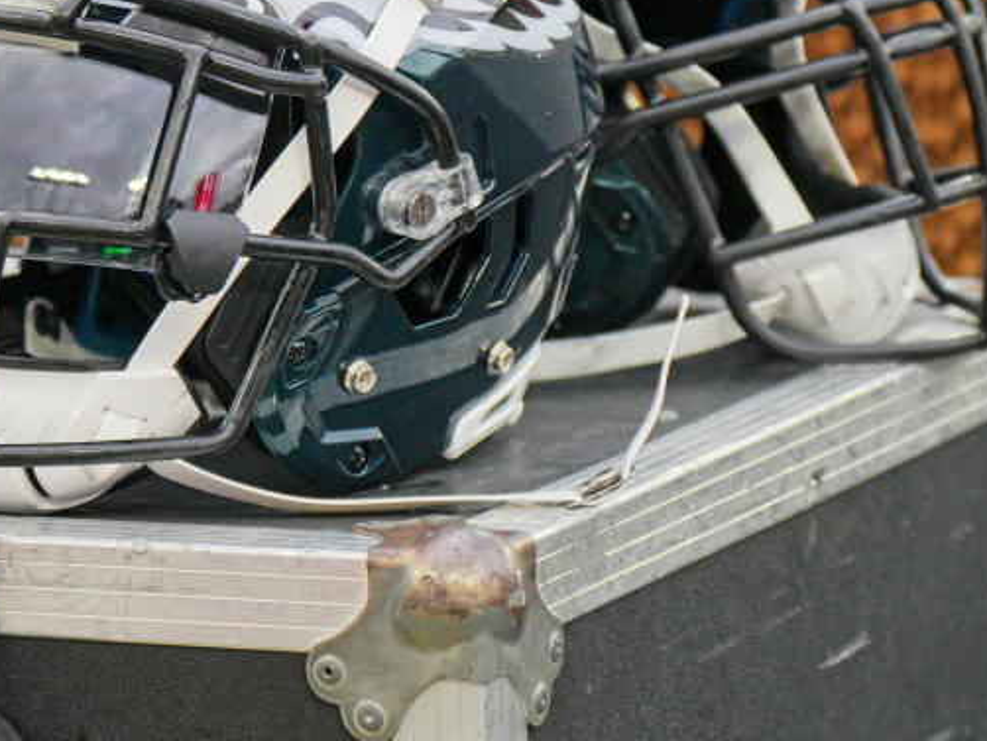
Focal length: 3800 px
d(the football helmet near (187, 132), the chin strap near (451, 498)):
17.2 cm
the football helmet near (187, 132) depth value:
135.3 cm
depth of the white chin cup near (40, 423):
136.2 cm
